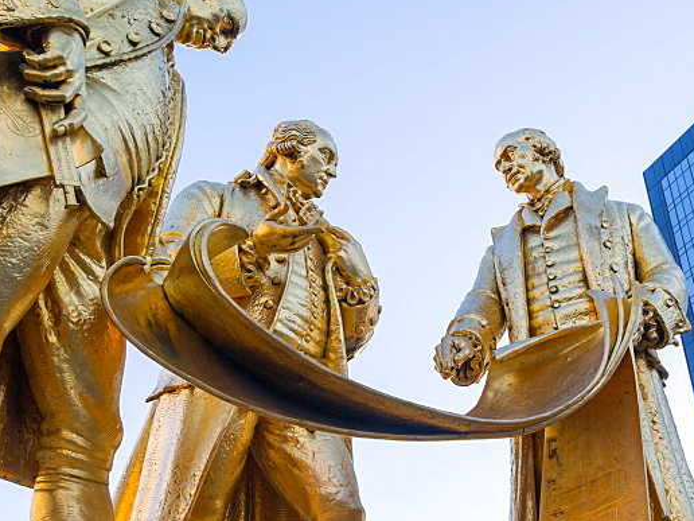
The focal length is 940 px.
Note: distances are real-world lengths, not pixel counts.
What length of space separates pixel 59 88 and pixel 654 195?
6462cm

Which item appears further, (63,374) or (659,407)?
(659,407)

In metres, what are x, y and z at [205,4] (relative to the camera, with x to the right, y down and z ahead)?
(-0.62, -1.13, 4.37)

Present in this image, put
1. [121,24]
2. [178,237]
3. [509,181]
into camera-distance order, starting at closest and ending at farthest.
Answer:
[121,24], [178,237], [509,181]

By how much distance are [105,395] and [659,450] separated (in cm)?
253

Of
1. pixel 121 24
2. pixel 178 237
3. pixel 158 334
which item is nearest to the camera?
pixel 158 334

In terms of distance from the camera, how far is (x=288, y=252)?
4512 mm

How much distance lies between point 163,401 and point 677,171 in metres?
62.5

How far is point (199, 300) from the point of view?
302 centimetres

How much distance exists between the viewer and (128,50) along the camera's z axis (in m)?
3.69

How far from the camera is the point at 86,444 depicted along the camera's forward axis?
10.7ft

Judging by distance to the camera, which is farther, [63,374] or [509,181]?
[509,181]

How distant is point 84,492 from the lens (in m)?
3.19

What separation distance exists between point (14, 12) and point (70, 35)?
0.20m

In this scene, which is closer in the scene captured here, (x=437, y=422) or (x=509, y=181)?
(x=437, y=422)

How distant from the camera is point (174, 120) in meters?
3.85

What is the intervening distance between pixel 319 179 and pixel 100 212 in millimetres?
2065

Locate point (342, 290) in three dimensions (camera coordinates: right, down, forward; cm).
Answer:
(-2, 16, 510)

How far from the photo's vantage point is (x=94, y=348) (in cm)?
336

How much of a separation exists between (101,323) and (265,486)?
1575mm

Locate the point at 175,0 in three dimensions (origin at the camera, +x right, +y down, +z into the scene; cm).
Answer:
(-73, -111, 421)

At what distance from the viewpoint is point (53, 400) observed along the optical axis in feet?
10.7

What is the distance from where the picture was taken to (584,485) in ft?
12.7
